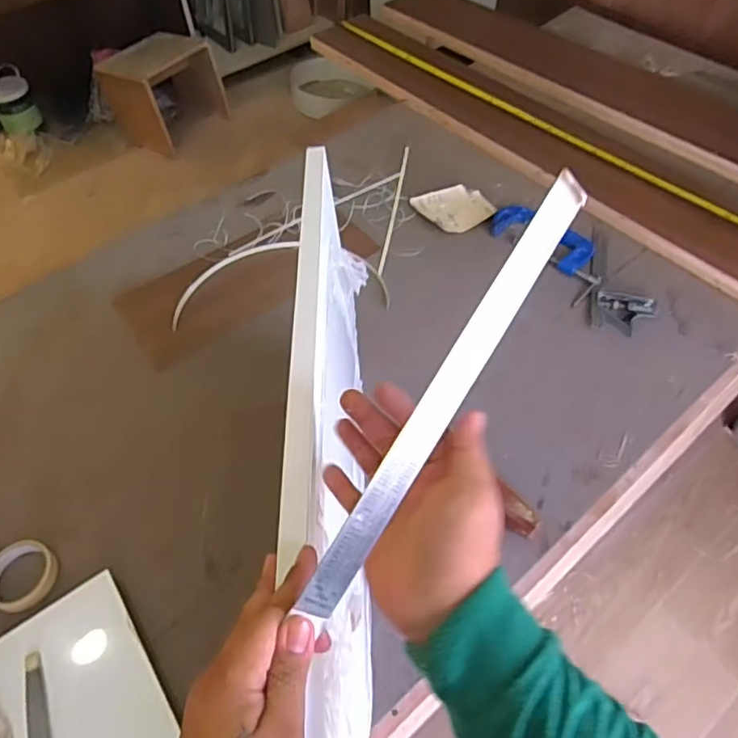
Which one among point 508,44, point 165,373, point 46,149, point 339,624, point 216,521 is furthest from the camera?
point 46,149

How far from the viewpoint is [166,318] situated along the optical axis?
1083mm

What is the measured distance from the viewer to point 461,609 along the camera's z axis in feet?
1.140

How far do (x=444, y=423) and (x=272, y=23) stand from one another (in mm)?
2680

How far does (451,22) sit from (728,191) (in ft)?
3.138

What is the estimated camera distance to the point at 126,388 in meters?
1.017

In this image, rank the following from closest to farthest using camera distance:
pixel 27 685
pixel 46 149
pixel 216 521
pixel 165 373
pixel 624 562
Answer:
1. pixel 27 685
2. pixel 216 521
3. pixel 165 373
4. pixel 624 562
5. pixel 46 149

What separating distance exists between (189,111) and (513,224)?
1741mm

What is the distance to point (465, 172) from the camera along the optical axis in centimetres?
128.2

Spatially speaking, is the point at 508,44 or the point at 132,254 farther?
the point at 508,44

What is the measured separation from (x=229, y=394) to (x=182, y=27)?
1.897 metres

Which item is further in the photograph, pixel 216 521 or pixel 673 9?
pixel 673 9

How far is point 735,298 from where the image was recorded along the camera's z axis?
1048mm

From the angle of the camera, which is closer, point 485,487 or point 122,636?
point 485,487

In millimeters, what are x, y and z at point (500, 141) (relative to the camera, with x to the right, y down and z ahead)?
(303, -524, 1350)

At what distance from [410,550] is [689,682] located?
1.168 meters

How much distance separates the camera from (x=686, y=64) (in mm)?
1470

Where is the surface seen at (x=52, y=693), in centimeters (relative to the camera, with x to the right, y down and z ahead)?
(-37.6, 38.5, 72.4)

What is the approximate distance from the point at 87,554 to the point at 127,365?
1.059 ft

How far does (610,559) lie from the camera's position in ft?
4.518

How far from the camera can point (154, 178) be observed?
204.4 centimetres

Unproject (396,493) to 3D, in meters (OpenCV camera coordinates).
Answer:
(0.016, 0.075, 0.364)

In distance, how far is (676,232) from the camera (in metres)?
1.185
